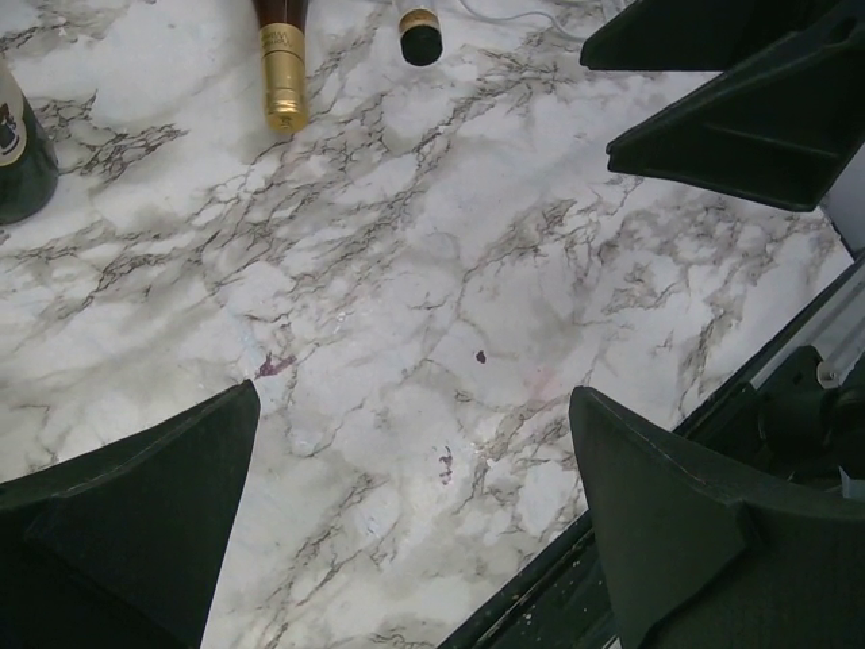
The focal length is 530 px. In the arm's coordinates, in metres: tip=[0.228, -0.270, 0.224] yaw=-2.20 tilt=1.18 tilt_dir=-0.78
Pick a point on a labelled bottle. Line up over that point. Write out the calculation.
Labelled bottle: pixel (419, 19)
Spot straight below the gripper: (314, 446)
Offset right in the picture ≈ 0.042 m
Offset up in the picture ≈ 0.279 m
Picture right, in the arm's axes = (cos(yaw), sin(yaw)) = (cos(-2.20), sin(-2.20)) = (-0.589, -0.808)
Picture up, in the arm's axes = (-sin(yaw), cos(yaw)) = (0.808, -0.589)
Move = offset right * picture right + offset up * picture up = 0.042 * (-0.589, -0.808) + 0.279 * (0.808, -0.589) = (0.201, -0.198) m
Goal = tip + move = (0.228, -0.270) + (0.201, -0.198) = (0.429, -0.468) m
Length of the move = sqrt(0.201^2 + (-0.198)^2) = 0.282 m
Lined up before moving (within 0.02 m)? 0.282 >= 0.02, so no
